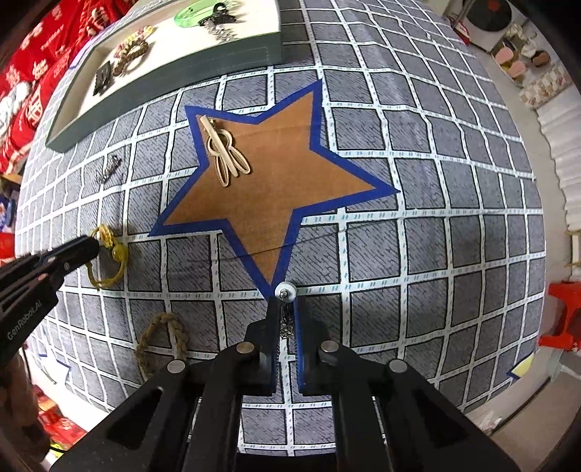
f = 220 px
Q1. what depth is the point at (x=253, y=333) at
A1. about 8.6 centimeters

Q2. Looking at this photo, what's the depth of the point at (x=244, y=261)?
A2. about 12.2 centimeters

Q3. distance from camera to the point at (x=295, y=210)?
A3. about 12.1 centimeters

Q4. Depth reading at the point at (x=158, y=86)?
A4. about 12.1 centimeters

Q5. How far away from the viewer does the point at (x=371, y=348) sit?
A5. about 11.5 centimeters

Q6. Checking: how far is the point at (x=352, y=72) from my camera right now?
A6. about 12.3 centimeters

Q7. Estimate how far from the lens the point at (x=268, y=64) is.
A7. about 12.7 centimeters

Q8. How far is it from the point at (x=244, y=261) over to the point at (x=295, y=210)?
A8. about 4.0 centimeters

